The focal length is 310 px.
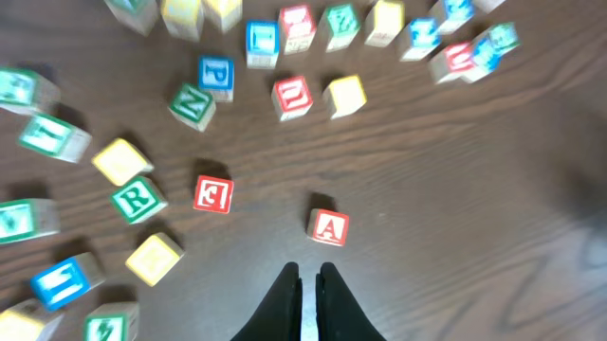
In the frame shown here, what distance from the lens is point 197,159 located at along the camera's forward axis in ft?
0.975

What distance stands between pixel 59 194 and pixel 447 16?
0.429 m

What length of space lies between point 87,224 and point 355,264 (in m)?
0.254

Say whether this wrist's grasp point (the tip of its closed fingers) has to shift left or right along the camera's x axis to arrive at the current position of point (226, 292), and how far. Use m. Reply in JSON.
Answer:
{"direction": "left", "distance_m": 0.074}

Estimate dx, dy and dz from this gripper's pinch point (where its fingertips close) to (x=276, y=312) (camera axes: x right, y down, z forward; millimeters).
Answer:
(-5, -3, -28)

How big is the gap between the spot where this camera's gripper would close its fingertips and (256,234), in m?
0.213

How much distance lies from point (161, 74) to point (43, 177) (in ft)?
0.454

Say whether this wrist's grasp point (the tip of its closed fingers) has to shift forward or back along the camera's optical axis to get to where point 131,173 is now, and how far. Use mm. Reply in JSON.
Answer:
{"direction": "forward", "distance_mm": 161}

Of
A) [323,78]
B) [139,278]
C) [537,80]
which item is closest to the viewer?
[139,278]

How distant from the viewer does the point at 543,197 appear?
1.240ft

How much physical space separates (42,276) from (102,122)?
5.34 inches

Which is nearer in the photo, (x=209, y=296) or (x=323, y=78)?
(x=209, y=296)

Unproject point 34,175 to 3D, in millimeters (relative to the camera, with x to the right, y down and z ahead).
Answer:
(-237, 4, 267)

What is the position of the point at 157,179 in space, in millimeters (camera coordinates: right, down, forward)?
(-139, 8, 287)

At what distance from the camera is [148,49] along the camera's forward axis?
299 mm

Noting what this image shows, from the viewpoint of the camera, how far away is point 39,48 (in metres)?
0.279

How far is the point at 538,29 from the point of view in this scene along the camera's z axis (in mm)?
408

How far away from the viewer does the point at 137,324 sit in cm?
26.9

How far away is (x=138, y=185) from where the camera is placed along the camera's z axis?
0.839ft

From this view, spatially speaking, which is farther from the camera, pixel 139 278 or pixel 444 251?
pixel 444 251

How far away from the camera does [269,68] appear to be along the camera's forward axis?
1.058 ft

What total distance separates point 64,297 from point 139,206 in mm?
86

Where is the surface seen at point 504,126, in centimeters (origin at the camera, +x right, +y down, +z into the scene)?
(24.4, -5.5, 37.7)

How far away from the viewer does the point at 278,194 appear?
310mm

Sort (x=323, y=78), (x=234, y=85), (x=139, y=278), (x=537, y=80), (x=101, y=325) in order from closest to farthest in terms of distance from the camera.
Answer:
(x=101, y=325), (x=139, y=278), (x=234, y=85), (x=323, y=78), (x=537, y=80)

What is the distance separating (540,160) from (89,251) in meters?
0.505
